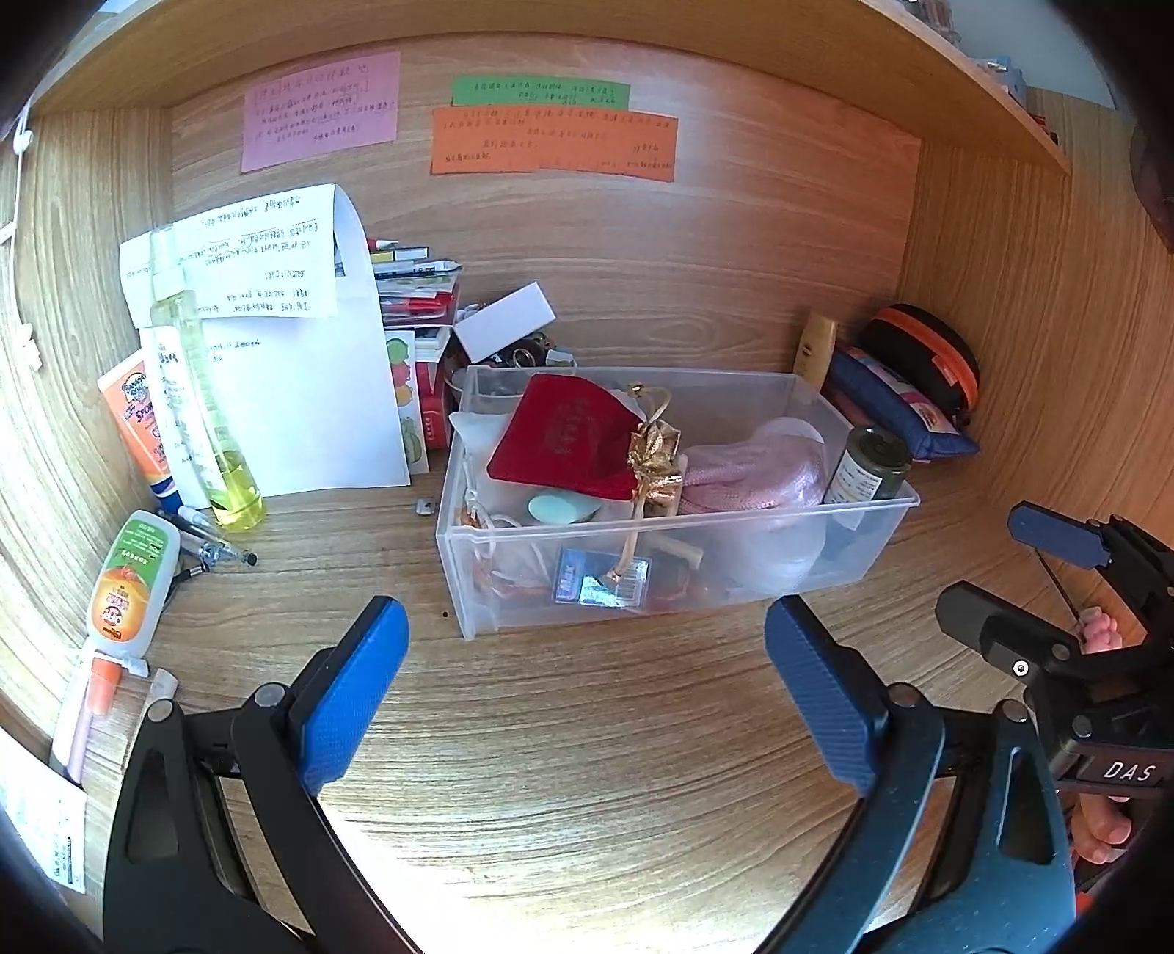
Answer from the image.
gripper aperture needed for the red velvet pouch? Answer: About 5.9 cm.
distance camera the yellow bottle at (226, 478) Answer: The camera is 23.2 cm from the yellow bottle at (226, 478).
